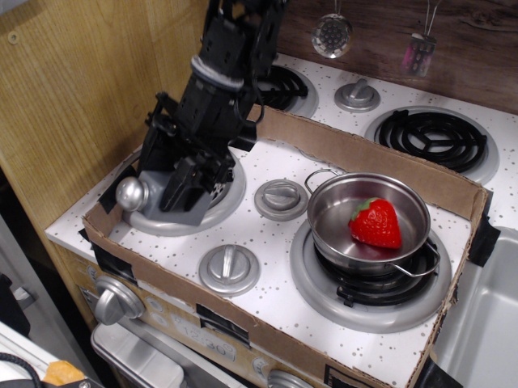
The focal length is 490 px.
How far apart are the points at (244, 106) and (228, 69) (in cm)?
3.9
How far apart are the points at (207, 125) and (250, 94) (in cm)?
4.0
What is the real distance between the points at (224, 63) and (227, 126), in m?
0.051
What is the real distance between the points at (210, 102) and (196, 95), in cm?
1.3
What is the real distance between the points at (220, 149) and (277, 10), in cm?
10.1
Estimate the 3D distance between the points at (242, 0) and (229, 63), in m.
0.048
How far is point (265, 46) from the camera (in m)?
0.335
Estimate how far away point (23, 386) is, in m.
0.265
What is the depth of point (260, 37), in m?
0.321
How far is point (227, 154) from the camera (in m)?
0.346
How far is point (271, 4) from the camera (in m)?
0.309
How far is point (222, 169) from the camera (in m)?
0.341
